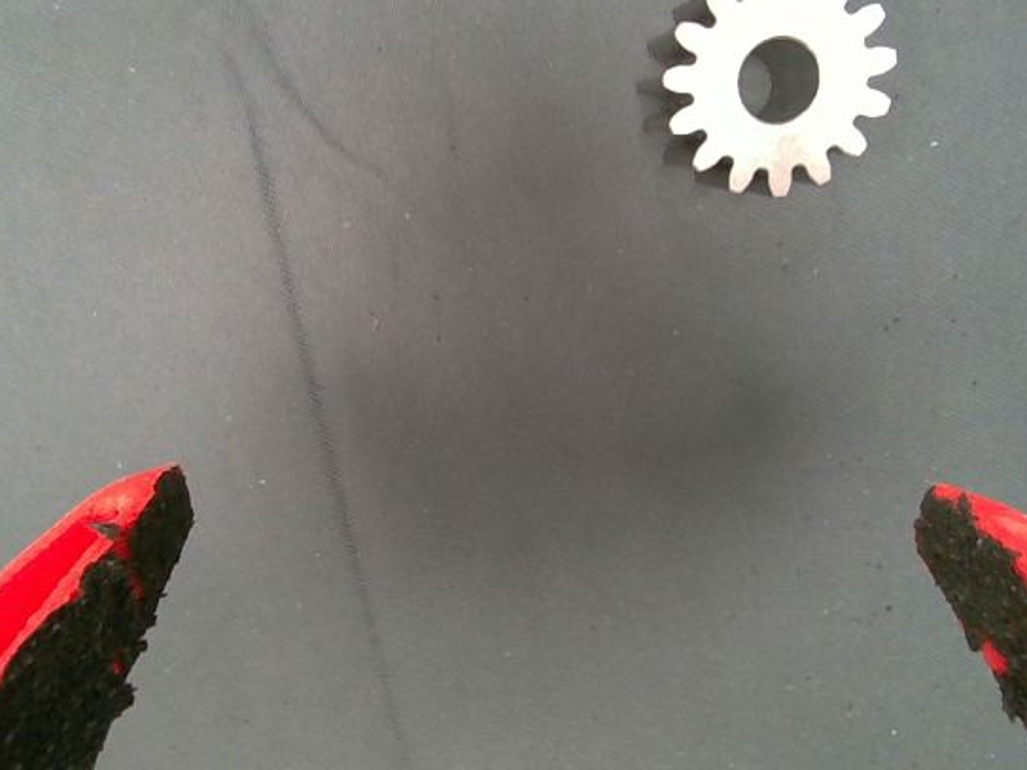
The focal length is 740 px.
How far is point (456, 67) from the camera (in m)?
0.164
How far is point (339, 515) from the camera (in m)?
0.193
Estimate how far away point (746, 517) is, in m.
0.191
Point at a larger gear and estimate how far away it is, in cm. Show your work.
Location: (789, 12)
Edge pixels: (668, 87), (891, 67)
Apparent span = √((891 − 668)² + (87 − 67)²) = 224 px
Physical span ≈ 4.8 cm
Distance from the camera = focal length × physical span ÷ apparent span = 740 × 4.8 ÷ 224 = 15.9 cm
